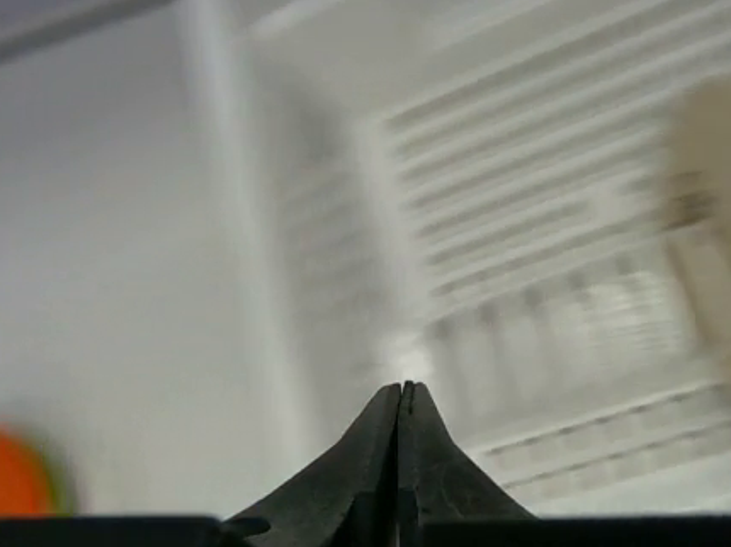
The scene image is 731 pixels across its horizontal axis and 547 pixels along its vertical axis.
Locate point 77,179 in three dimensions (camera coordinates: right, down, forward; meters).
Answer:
(-0.221, -0.072, 0.543)

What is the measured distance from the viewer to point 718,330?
1.016 feet

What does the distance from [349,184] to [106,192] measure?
209mm

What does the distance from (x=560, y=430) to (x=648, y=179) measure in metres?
0.149

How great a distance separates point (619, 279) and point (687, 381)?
2.58 inches

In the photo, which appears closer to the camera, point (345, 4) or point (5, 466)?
point (345, 4)

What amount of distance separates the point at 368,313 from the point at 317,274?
0.067 metres

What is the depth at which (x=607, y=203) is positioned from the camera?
0.373 meters

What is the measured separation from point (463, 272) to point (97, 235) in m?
0.284

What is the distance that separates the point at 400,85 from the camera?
0.423 meters

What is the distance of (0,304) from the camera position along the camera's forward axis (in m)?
0.537

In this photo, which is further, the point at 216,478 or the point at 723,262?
the point at 216,478

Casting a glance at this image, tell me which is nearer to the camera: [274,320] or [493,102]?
[274,320]

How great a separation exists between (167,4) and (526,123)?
32.2 centimetres

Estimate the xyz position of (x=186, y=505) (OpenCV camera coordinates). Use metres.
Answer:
(-0.113, 0.147, 0.427)

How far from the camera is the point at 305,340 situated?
281 millimetres

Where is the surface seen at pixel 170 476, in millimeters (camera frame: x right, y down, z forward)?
(-125, 131, 437)

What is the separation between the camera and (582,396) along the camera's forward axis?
352mm

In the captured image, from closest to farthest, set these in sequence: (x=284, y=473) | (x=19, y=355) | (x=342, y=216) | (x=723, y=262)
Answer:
1. (x=284, y=473)
2. (x=723, y=262)
3. (x=342, y=216)
4. (x=19, y=355)

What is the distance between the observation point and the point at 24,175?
56.7 cm

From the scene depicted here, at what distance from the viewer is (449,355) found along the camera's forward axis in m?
0.386

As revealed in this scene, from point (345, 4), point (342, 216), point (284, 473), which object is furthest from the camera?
point (342, 216)

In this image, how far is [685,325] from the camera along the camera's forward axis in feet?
1.119
